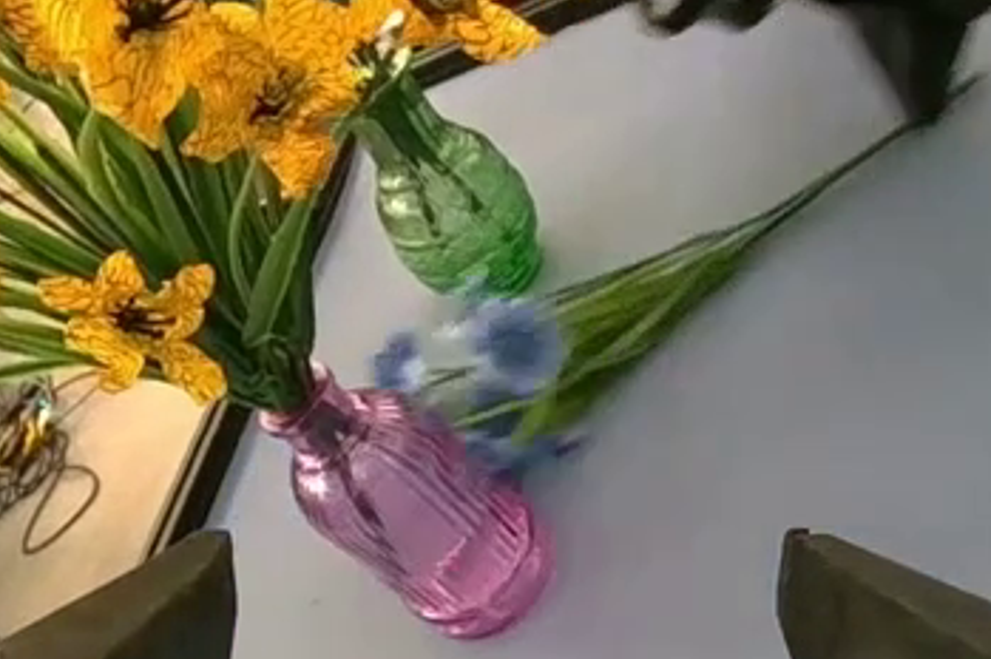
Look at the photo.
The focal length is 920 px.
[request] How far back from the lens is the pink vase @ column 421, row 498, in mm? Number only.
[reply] 328
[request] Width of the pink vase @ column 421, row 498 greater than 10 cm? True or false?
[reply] false
